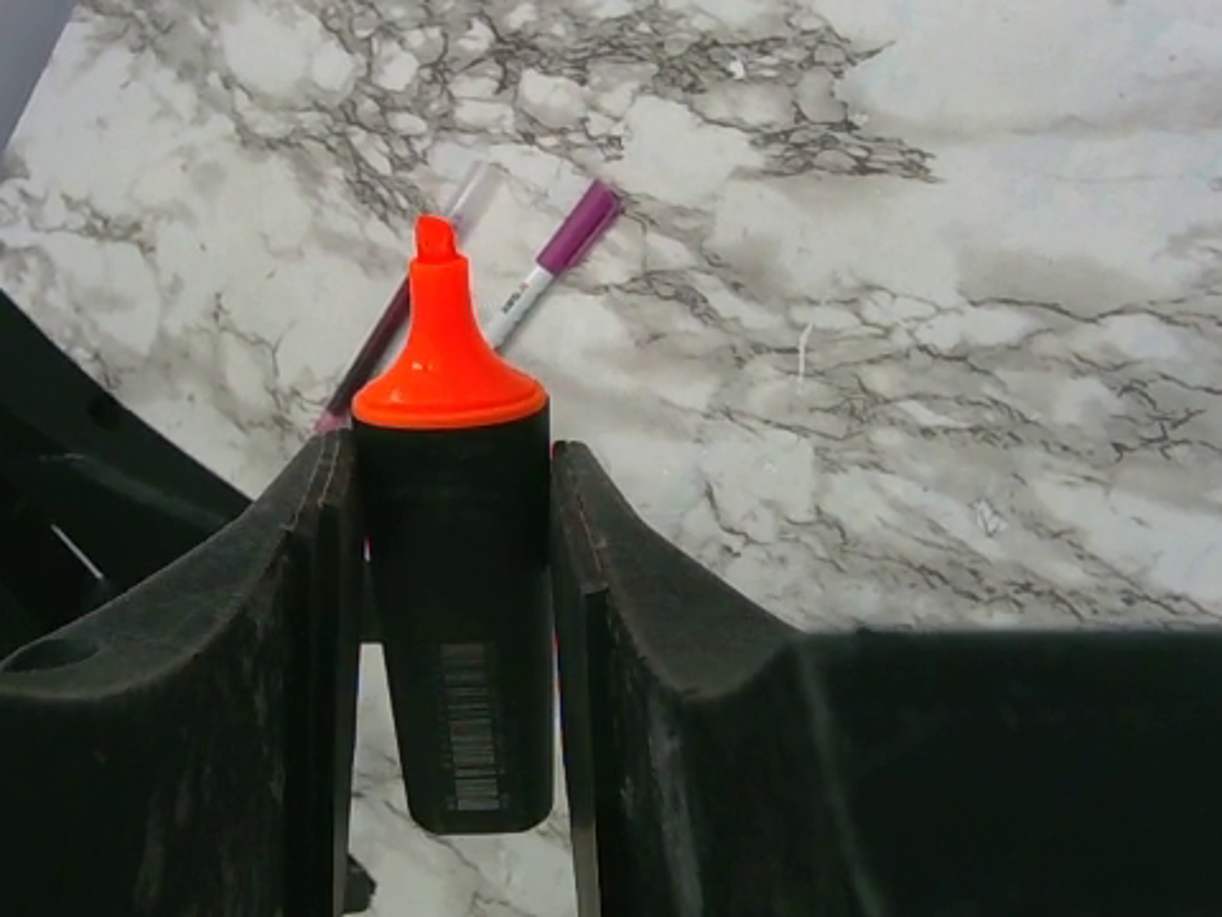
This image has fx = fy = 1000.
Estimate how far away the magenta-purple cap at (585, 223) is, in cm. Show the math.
True span: about 4.0 cm
Opposite edges: (550, 271), (610, 191)
Span in the image = sqrt((610 - 550)^2 + (271 - 191)^2) = 100 px
Distance = focal length * true span / span in the image = 1000 * 4.0 / 100 = 40.0 cm
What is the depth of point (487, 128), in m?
0.45
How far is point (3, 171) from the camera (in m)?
0.64
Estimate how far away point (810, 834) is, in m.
0.03
